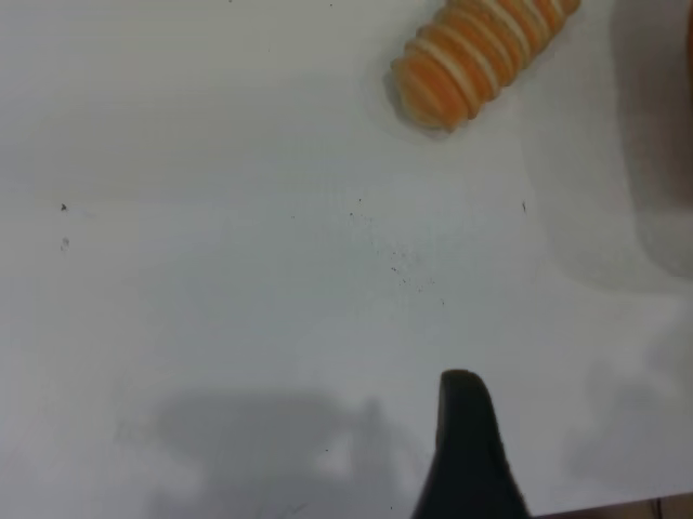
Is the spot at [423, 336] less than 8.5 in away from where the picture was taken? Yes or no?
no

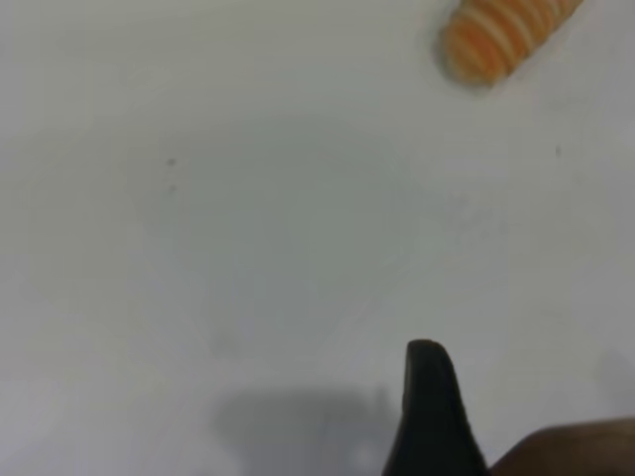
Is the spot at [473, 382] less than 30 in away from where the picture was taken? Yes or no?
yes

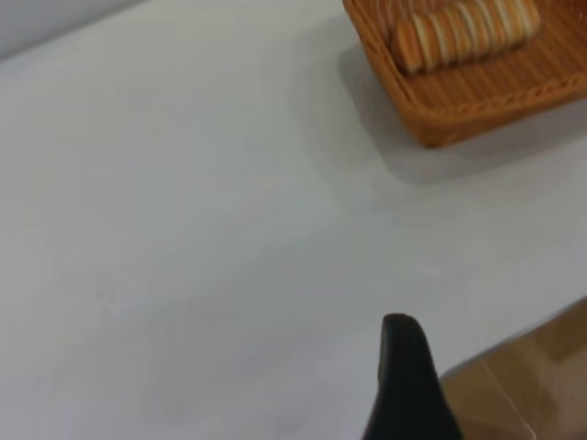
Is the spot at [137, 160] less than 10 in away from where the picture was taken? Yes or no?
no

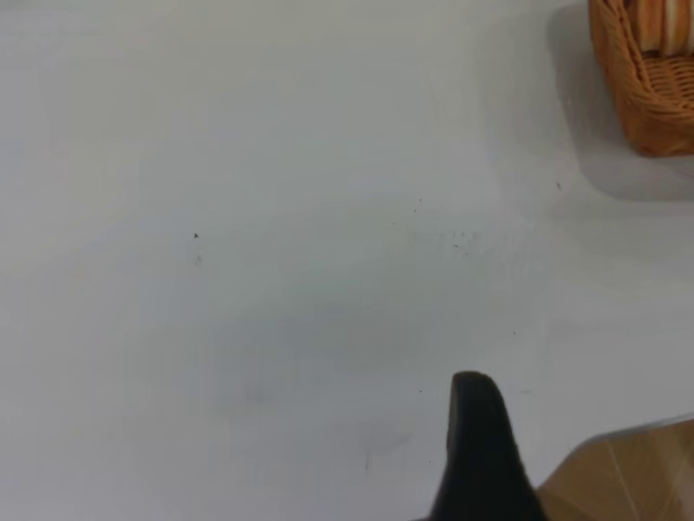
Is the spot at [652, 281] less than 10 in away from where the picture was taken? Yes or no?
no

